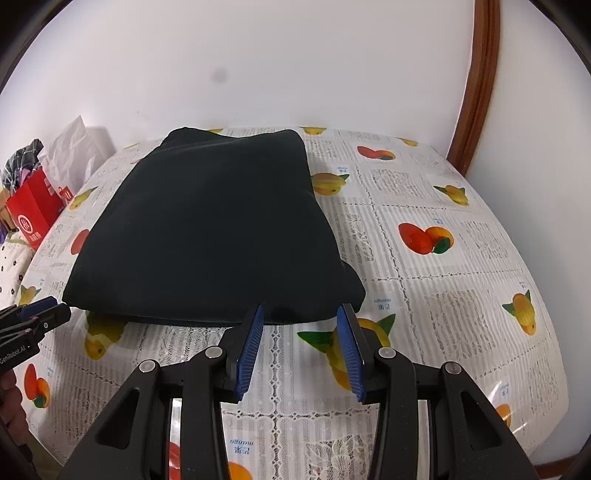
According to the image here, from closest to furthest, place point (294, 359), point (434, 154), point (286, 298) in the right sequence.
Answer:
point (286, 298)
point (294, 359)
point (434, 154)

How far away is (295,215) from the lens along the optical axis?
17.6cm

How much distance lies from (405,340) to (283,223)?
0.472 feet

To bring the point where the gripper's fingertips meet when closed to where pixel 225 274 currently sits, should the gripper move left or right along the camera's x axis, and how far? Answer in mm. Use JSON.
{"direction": "left", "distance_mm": 52}

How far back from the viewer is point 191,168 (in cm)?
21.6

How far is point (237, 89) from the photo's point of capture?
1.334 feet

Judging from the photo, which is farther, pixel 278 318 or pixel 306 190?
pixel 306 190

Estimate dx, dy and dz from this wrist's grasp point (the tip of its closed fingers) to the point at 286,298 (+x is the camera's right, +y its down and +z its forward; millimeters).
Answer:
(-10, -6, 14)

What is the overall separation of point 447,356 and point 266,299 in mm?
170

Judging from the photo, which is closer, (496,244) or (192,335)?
(192,335)

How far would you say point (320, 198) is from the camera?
0.977 ft

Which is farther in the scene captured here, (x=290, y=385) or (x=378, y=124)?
(x=378, y=124)

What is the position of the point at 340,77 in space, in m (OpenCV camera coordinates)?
(0.090, -0.388, 0.395)

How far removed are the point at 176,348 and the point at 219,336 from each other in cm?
4.1

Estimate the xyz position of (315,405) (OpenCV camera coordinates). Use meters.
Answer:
(0.011, 0.113, 0.138)

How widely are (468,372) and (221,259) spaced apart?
0.24m

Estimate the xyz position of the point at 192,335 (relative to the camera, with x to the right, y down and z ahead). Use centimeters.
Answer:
(-9.1, 7.2, 17.0)

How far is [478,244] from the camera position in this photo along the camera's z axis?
10.04 inches

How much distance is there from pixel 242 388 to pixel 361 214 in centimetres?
25.2

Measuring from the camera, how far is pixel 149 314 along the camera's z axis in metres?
0.15

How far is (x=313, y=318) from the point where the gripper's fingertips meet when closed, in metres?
0.02

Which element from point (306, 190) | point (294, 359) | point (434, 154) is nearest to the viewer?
point (294, 359)

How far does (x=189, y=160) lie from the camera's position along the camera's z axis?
0.743 feet

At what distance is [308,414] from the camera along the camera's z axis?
13.4 cm

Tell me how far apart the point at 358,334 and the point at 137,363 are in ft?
0.61

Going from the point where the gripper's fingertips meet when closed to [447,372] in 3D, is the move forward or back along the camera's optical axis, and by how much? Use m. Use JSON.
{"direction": "back", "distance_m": 0.070}

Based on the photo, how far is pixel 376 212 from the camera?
28.5 cm
